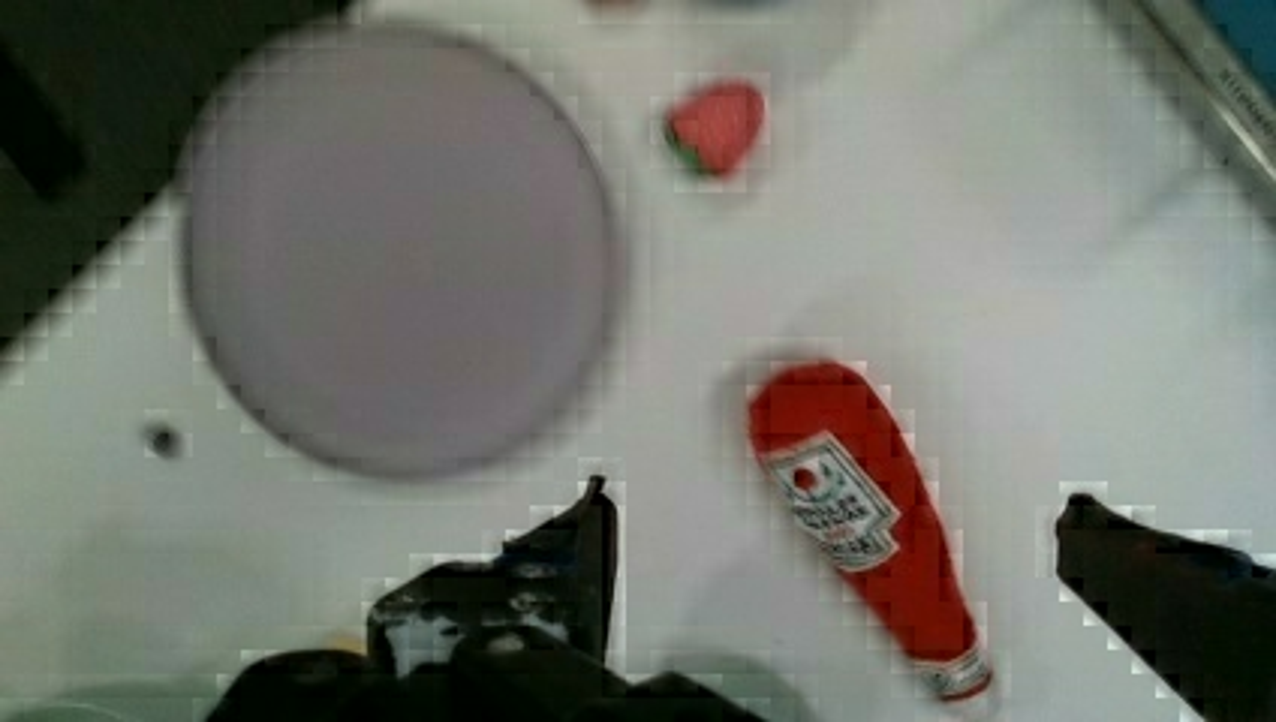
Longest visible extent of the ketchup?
approximately 19.9 centimetres

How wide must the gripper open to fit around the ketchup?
approximately 5.5 centimetres

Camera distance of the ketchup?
approximately 46.1 centimetres

